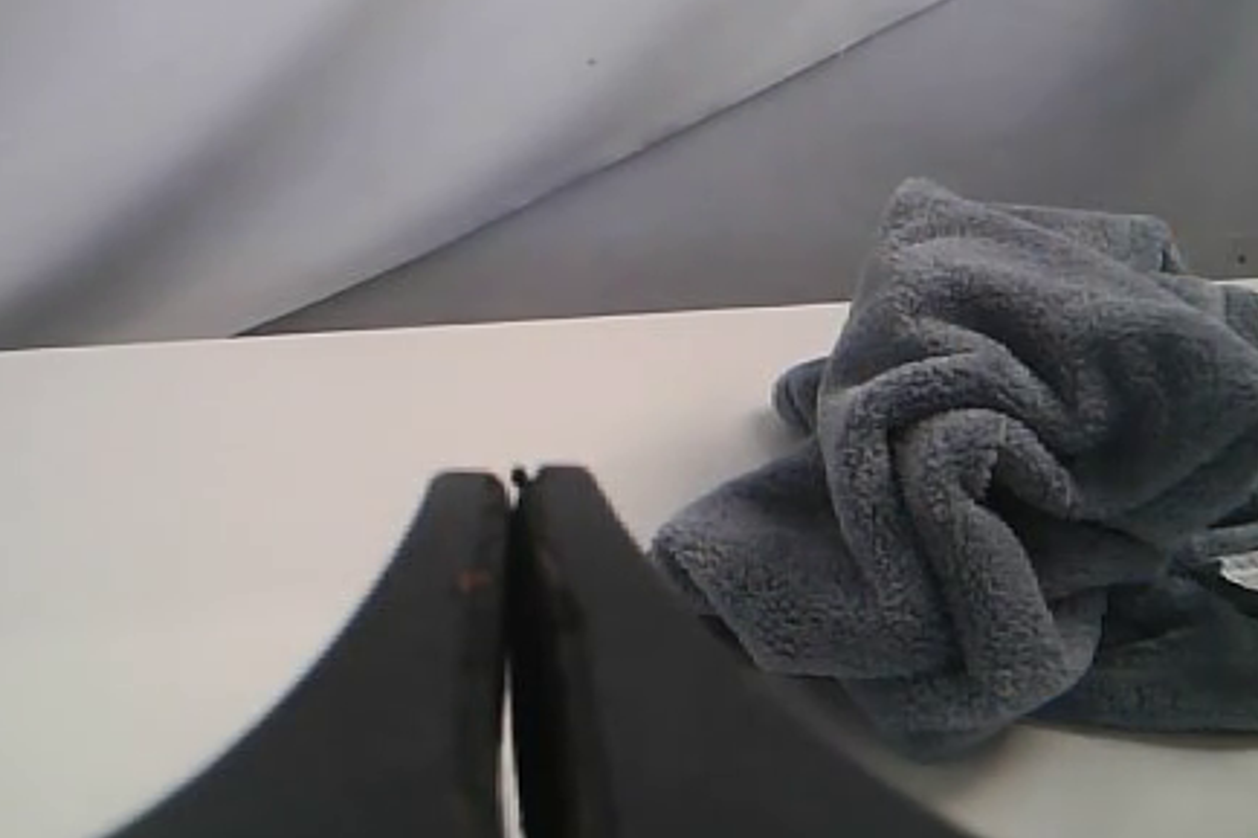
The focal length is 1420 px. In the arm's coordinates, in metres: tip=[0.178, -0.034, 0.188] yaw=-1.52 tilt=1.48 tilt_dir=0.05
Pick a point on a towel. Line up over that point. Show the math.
Towel: at (1071, 459)
Going straight down, the gripper lands: below the picture
Error right in the picture ≈ 0.125 m
Error up in the picture ≈ 0.172 m
Picture right, in the arm's axes = (cos(yaw), sin(yaw)) = (cos(-1.52), sin(-1.52)) = (0.051, -0.999)
Picture up, in the arm's axes = (-sin(yaw), cos(yaw)) = (0.999, 0.051)
Move = error right · picture right + error up · picture up = 0.125 · (0.051, -0.999) + 0.172 · (0.999, 0.051) = (0.178, -0.116) m
Target = tip + move = (0.178, -0.034) + (0.178, -0.116) = (0.356, -0.150) m
Distance to move = √(0.178² + (-0.116)²) = 0.212 m
Lined up before the move (within 0.02 m)? 0.212 ≥ 0.02, so no
